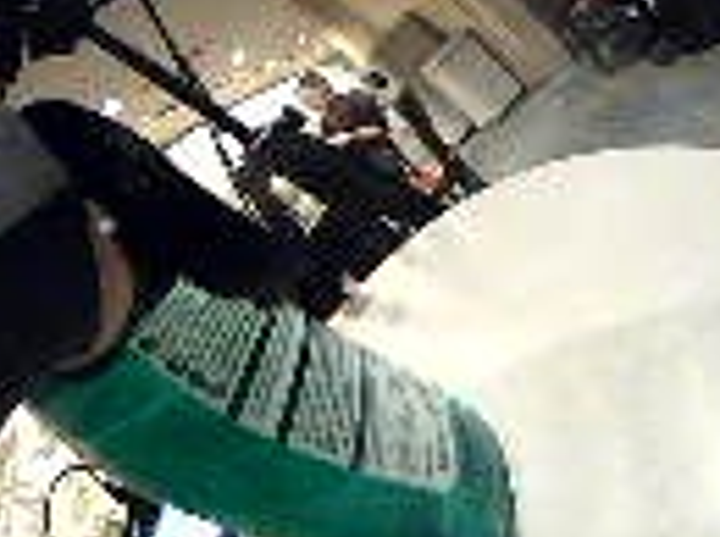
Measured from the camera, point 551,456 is 10.6 centimeters away.
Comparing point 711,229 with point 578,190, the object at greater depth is point 578,190.
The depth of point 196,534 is 42.4 centimeters.
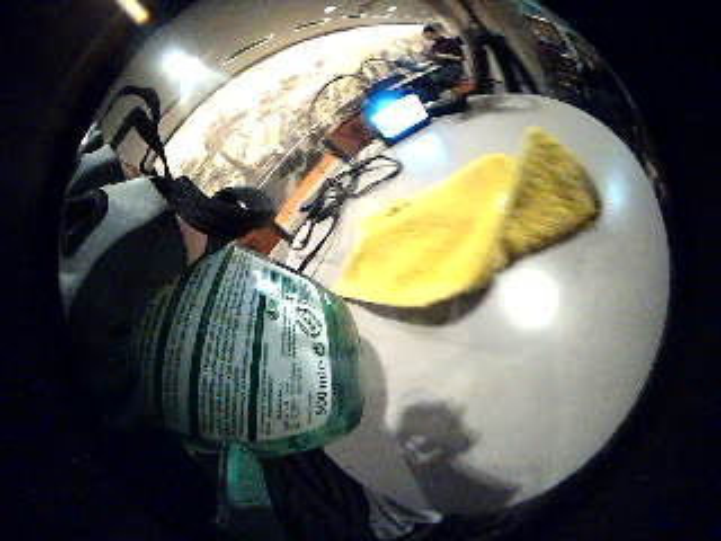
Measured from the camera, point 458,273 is 10.3 centimeters away.
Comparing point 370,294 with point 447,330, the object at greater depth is point 370,294.
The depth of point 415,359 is 12.3 centimeters.
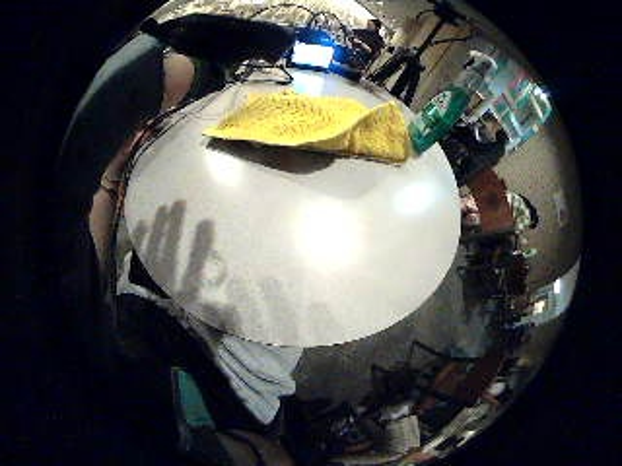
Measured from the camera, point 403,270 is 15.5 centimeters away.
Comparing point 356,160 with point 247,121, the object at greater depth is point 356,160.
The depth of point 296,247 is 13.2 centimeters.
